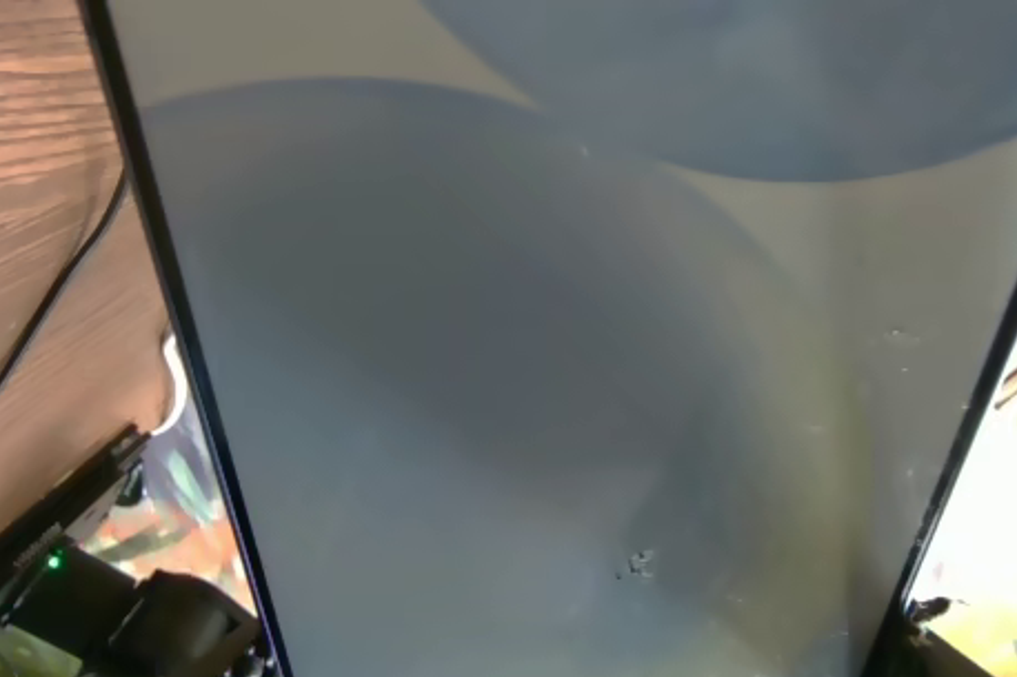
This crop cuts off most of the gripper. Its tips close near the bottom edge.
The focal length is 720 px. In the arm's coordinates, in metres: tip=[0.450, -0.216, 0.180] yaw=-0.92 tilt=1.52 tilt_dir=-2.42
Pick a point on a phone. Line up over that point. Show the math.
Phone: pixel (602, 251)
Going straight down, the gripper lands at: (540, 656)
Offset right in the image ≈ 0.048 m
Offset up in the image ≈ 0.012 m
Image right, in the arm's axes = (cos(yaw), sin(yaw)) = (cos(-0.92), sin(-0.92)) = (0.606, -0.796)
Image up, in the arm's axes = (-sin(yaw), cos(yaw)) = (0.796, 0.606)
Move = offset right × image right + offset up × image up = 0.048 × (0.606, -0.796) + 0.012 × (0.796, 0.606) = (0.039, -0.031) m
Target = tip + move = (0.450, -0.216) + (0.039, -0.031) = (0.489, -0.247) m
Length of the move = √(0.039² + (-0.031)²) = 0.050 m
Already lined up (within 0.02 m)? 0.050 ≥ 0.02, so no
